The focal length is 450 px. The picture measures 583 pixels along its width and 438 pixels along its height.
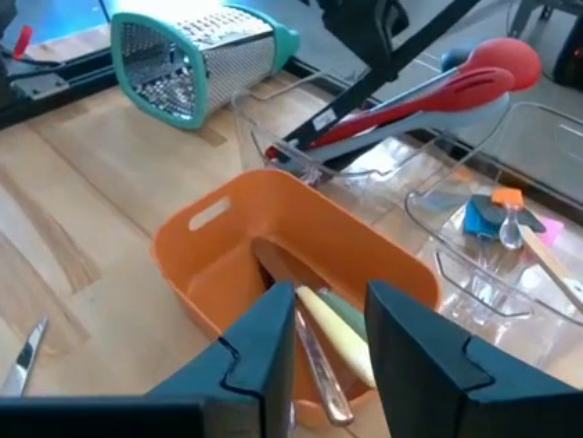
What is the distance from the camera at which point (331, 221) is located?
39.3 cm

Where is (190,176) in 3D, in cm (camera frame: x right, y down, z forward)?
(-11.5, -4.8, 51.7)

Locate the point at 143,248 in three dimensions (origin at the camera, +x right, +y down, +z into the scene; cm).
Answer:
(-14.4, 2.9, 43.9)

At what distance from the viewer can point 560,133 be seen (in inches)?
18.66

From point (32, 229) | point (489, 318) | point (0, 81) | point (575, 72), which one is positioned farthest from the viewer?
point (575, 72)

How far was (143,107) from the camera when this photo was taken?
0.592 meters

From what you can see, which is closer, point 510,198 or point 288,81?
point 510,198

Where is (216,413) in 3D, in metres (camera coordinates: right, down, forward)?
(-0.006, 0.015, 0.035)

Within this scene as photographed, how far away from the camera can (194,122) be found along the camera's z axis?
0.557 metres

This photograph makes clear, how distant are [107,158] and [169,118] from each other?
9.5cm

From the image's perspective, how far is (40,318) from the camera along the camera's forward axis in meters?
0.379

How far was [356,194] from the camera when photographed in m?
0.516

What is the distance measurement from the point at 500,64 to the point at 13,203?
1.776 ft

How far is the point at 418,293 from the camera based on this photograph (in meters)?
0.345

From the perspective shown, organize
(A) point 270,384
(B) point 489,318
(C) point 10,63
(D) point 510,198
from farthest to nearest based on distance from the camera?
(C) point 10,63, (D) point 510,198, (B) point 489,318, (A) point 270,384

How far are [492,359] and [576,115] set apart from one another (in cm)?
280.8

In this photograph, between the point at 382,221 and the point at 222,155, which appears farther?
the point at 222,155

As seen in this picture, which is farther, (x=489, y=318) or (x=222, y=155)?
(x=222, y=155)

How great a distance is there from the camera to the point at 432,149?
0.581 m

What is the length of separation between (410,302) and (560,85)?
10.011 feet

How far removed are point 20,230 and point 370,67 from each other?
38.0 cm

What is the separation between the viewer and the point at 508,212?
469mm

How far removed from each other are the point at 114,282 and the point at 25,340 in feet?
0.271
